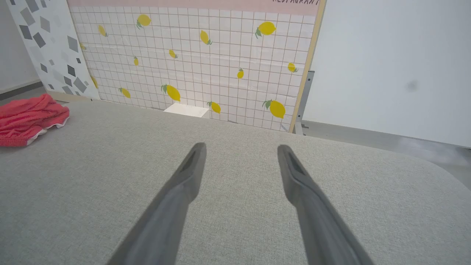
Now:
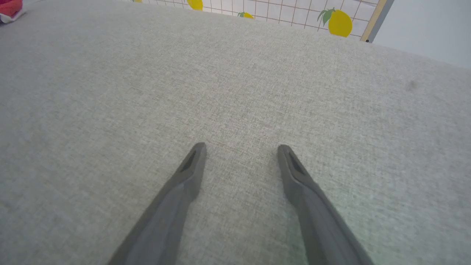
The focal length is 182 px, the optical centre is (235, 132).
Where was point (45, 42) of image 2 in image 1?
[105, 143]
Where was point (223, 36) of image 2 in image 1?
[207, 137]
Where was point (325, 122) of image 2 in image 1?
[255, 176]
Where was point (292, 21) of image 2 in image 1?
[246, 107]
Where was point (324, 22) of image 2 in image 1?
[267, 107]
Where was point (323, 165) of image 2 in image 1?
[254, 192]
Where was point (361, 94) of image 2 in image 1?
[270, 162]
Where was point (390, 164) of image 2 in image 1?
[278, 189]
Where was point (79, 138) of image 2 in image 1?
[154, 192]
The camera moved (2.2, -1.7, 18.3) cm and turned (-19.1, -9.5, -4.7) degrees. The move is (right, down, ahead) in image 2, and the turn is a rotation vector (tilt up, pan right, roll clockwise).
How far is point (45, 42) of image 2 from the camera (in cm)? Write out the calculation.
In image 1: (105, 143)
Lens distortion: too large to triangulate
Depth ≈ 19.3 cm
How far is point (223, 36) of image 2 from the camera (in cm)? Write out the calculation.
In image 1: (207, 137)
Lens distortion: small
With the camera's turn undone = (207, 137) rotated by (19.1, 9.5, 4.7) degrees = (239, 74)
Shift in y = 74 - 36 = 38 px
Pixels from centre = 74 - 132 = -58 px
Depth = (focal length * move down - pixels from centre * move ahead) / shift = (182 * (-1.7) - (-58) * 18.3) / 38 = (-309.4 - (-1061.4)) / 38 = 752 / 38 = 19.8 cm
